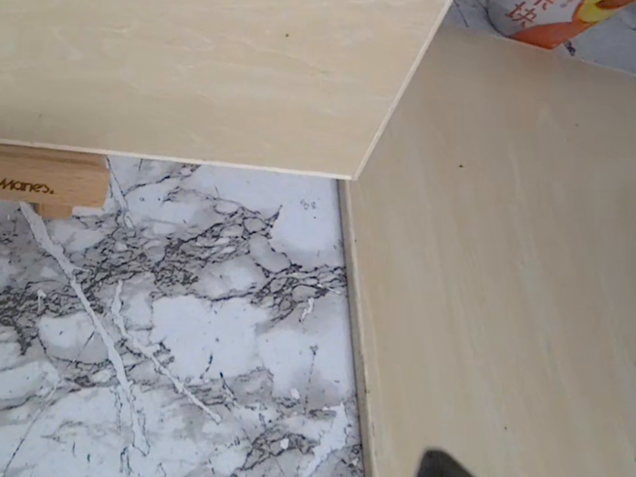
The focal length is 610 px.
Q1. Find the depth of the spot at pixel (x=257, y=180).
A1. The spot at pixel (x=257, y=180) sits about 14 inches away.

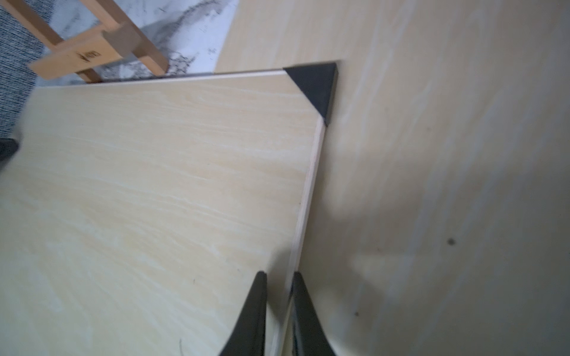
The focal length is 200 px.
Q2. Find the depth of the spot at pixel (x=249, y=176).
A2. The spot at pixel (x=249, y=176) sits about 5 inches away.

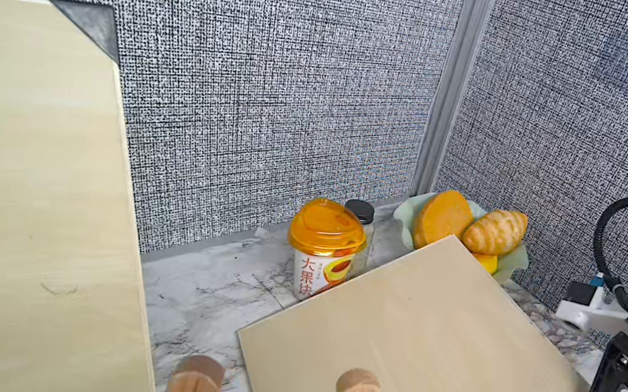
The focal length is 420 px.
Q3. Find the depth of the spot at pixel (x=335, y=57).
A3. The spot at pixel (x=335, y=57) sits about 26 inches away.

